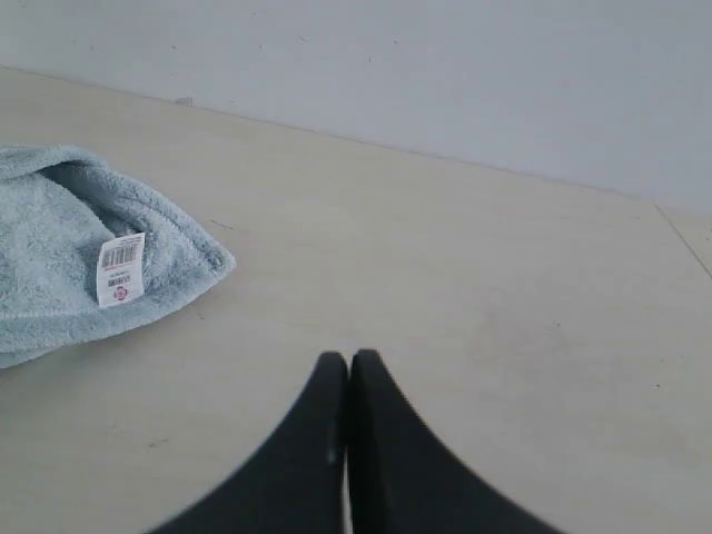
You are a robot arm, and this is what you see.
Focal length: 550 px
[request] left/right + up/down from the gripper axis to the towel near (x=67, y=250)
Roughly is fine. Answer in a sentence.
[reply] To center the towel near (x=67, y=250) on the tool axis, the gripper moves 0.20 meters left and 0.07 meters down.
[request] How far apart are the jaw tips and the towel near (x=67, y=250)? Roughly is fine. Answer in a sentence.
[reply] Measured at the fingertips, my distance to the towel near (x=67, y=250) is 0.35 meters.
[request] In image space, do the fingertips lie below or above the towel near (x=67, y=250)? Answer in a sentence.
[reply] In the shot, the fingertips are below the towel near (x=67, y=250).
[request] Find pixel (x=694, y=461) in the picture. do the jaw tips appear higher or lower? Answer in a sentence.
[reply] In the picture, the jaw tips appear higher than pixel (x=694, y=461).
